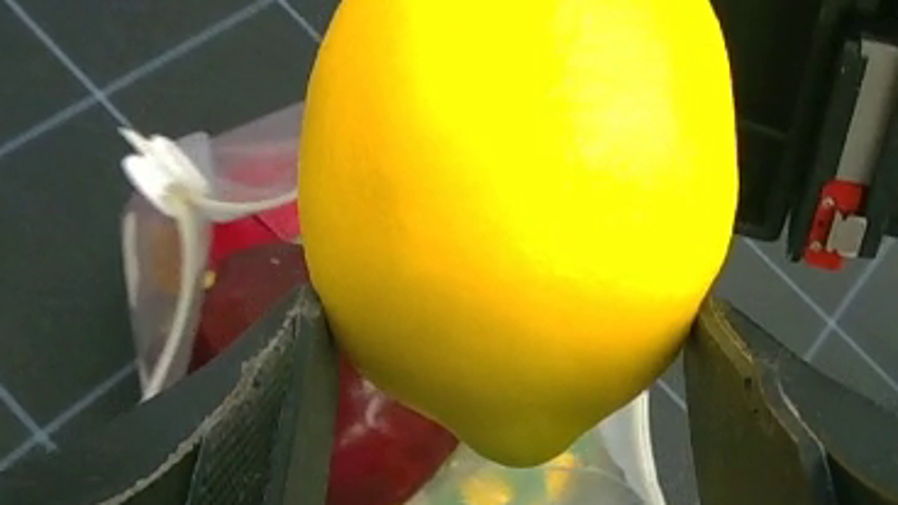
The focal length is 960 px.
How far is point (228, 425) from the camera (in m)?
0.092
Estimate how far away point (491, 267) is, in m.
0.117
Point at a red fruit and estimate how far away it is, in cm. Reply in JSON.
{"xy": [391, 450], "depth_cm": 26.2}
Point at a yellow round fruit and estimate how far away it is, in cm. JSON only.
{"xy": [516, 176], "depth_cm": 11.6}
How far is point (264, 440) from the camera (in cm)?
10.1
